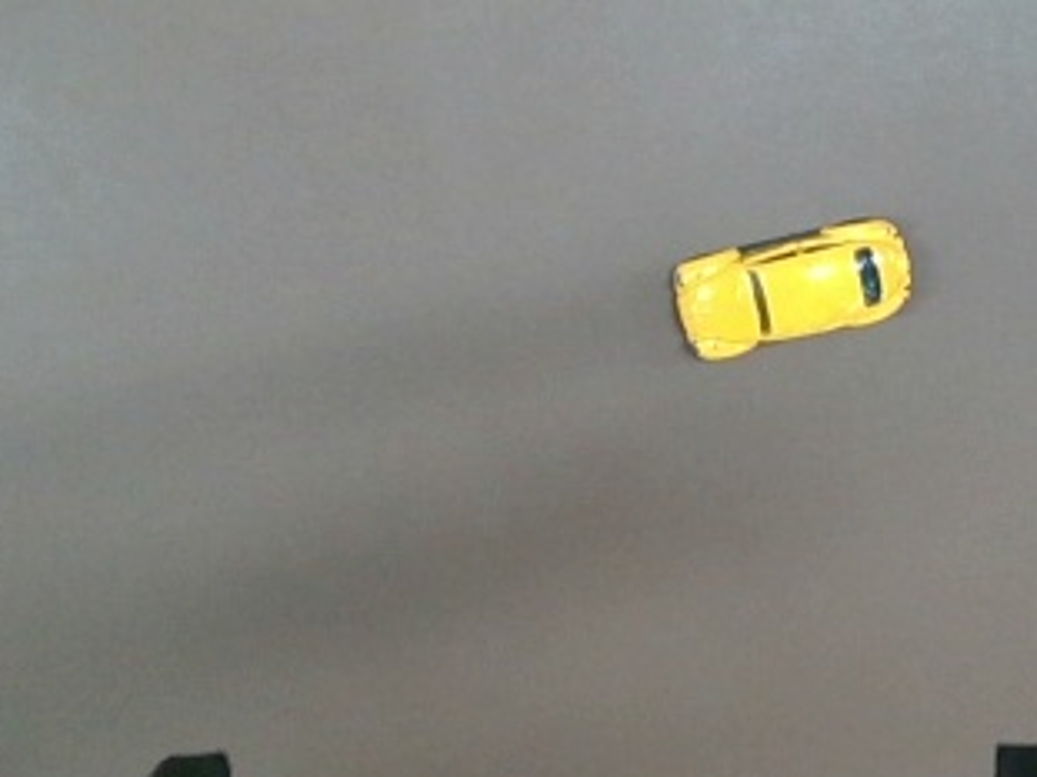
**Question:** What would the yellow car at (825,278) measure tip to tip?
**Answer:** 10.5 cm

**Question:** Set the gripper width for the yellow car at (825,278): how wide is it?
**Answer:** 4.4 cm

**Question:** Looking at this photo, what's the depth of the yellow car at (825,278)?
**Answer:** 57.2 cm

